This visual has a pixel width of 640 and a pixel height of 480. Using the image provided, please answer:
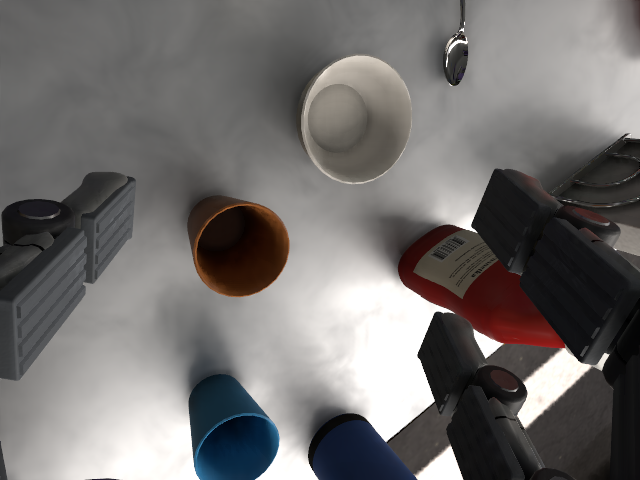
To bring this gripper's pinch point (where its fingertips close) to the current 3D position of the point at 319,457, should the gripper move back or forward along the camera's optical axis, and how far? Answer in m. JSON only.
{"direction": "forward", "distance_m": 0.330}

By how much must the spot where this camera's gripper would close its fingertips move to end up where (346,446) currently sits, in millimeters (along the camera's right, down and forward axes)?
(31, 193, 316)

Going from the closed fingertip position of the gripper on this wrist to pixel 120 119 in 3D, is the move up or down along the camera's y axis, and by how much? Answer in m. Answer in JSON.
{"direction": "up", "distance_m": 0.091}

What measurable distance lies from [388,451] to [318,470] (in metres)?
0.074

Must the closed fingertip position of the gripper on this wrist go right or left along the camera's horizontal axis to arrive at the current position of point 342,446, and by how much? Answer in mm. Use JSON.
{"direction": "right", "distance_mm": 28}

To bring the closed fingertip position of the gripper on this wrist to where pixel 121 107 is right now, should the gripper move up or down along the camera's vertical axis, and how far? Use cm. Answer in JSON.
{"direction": "up", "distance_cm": 9.9}

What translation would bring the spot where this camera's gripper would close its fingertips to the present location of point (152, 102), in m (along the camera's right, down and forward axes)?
(-0.116, -0.105, 0.204)

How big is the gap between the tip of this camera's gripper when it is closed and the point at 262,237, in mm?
233

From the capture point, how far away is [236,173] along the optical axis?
0.391 metres

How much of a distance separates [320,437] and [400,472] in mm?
92

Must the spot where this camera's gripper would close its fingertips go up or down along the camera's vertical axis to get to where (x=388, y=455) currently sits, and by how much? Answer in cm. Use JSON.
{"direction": "down", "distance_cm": 19.7}

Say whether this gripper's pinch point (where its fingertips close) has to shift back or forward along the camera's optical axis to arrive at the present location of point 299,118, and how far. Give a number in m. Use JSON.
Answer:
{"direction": "forward", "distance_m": 0.220}

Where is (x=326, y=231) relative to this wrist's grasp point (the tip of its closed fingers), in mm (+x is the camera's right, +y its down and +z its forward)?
(12, -13, 294)

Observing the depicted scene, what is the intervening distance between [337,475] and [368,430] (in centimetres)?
5.6

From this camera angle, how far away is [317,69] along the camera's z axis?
1.300 feet

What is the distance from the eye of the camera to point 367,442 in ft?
1.523

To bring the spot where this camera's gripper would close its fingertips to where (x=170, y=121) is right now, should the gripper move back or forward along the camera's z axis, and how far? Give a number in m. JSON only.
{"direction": "forward", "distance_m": 0.213}

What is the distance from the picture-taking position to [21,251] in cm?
9.9

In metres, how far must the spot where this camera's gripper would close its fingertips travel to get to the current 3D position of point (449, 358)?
0.057

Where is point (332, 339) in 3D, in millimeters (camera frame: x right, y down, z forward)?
(12, 98, 477)
